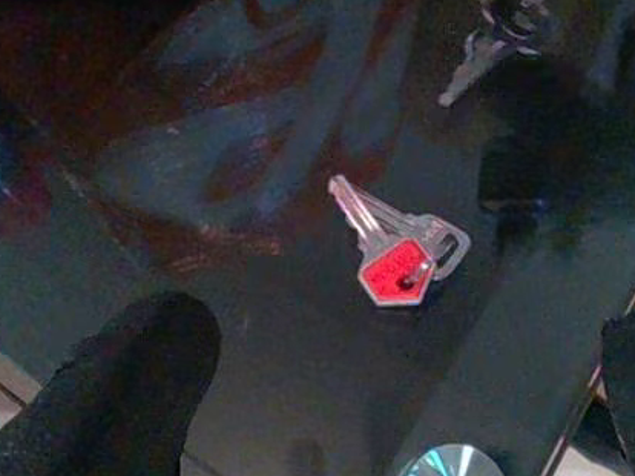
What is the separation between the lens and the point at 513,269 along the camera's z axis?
175 mm

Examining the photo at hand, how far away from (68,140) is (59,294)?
6.0 centimetres

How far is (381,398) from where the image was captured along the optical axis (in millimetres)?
168

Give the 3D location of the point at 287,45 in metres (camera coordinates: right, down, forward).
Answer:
(-0.010, -0.068, 0.227)

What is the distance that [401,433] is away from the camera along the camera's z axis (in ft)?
0.54

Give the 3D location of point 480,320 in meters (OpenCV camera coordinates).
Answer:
(0.046, 0.023, 0.172)

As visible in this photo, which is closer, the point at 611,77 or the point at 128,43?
the point at 611,77

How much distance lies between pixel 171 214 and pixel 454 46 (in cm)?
10.8

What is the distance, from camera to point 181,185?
21.1 cm

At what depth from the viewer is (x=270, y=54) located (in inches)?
8.93

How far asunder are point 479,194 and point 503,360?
51 mm

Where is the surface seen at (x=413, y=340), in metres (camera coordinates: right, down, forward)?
(0.027, 0.029, 0.172)

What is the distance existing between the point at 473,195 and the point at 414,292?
0.132 ft

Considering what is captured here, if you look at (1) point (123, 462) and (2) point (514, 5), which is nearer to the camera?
(1) point (123, 462)

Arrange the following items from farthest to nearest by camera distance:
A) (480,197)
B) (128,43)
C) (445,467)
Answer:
(128,43) > (480,197) > (445,467)

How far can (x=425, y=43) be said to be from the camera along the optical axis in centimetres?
21.2

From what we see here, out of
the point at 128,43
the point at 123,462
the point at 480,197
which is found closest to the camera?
the point at 123,462

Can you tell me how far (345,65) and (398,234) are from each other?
0.234 feet

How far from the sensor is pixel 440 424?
6.41 inches

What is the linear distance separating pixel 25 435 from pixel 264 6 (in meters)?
0.20

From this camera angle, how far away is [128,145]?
222mm

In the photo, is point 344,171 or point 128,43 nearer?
point 344,171

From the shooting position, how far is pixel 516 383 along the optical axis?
16.3 cm
